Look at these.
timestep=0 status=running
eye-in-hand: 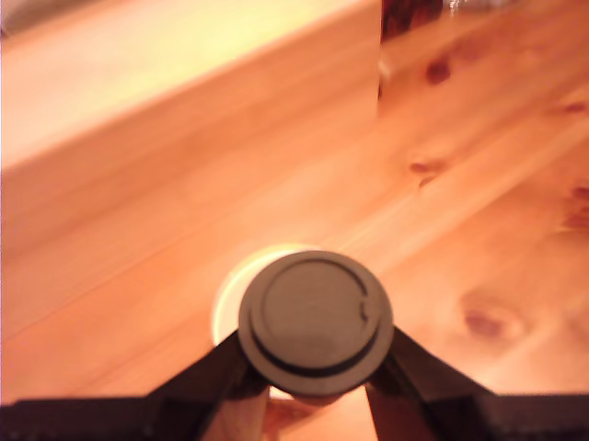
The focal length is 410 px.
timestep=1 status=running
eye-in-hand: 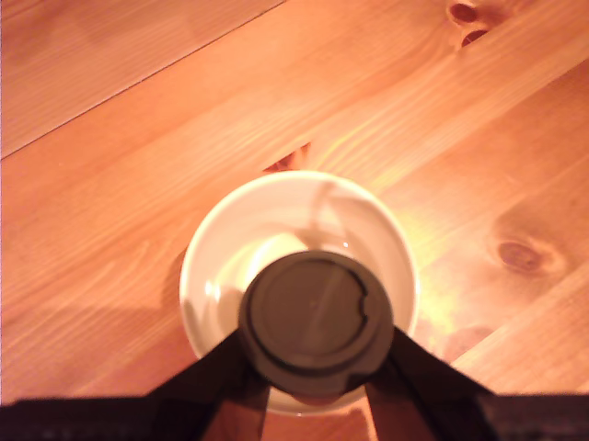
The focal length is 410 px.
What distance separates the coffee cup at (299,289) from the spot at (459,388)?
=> The distance is about 0.037 meters.
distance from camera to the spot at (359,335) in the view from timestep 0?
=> Maybe 0.087 meters.
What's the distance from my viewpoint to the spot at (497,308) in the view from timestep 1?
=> That's 0.221 meters.
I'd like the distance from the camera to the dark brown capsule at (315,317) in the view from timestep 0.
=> Close to 0.090 meters.
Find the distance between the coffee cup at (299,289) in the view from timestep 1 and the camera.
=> Looks like 0.092 meters.
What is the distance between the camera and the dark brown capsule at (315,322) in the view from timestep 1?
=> Around 0.088 meters.
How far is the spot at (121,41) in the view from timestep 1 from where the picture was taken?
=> It's about 0.248 meters away.
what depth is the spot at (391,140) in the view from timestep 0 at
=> About 0.396 meters.
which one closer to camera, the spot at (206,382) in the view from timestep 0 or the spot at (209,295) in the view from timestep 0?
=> Looks like the spot at (206,382) in the view from timestep 0.
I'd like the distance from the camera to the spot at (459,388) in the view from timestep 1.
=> I'd estimate 0.077 meters.
